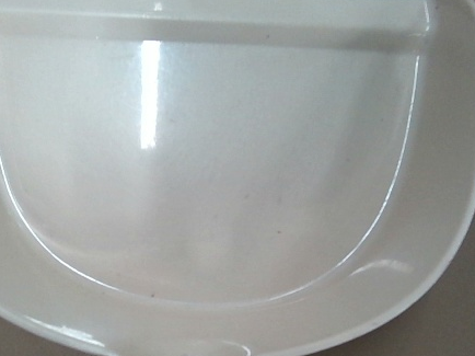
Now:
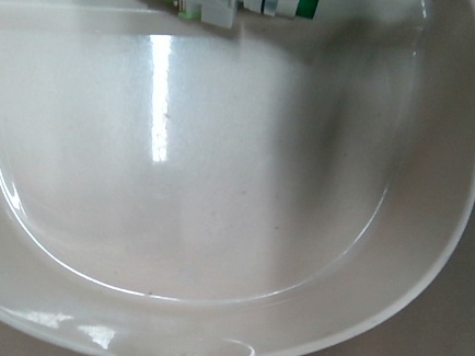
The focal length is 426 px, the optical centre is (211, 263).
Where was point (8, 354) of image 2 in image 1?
[11, 346]
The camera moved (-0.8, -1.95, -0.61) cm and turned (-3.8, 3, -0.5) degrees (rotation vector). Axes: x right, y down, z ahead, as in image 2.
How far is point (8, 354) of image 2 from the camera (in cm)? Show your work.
Match in image 1: (11, 346)
Lens distortion: small
Corrected for the turn = (11, 346) rotated by (3.8, -3, 0.5) degrees = (-15, 317)
Parallax in y = 317 − 354 = -37 px
Pixels from centre = 317 − 263 = 54 px
Depth = (focal length × move down − pixels from centre × move ahead) / parallax = (426 × (-1.95) − 54 × (-0.61)) / (-37) = (-830.7 − (-32.94)) / (-37) = -797.76 / (-37) = 21.6 cm
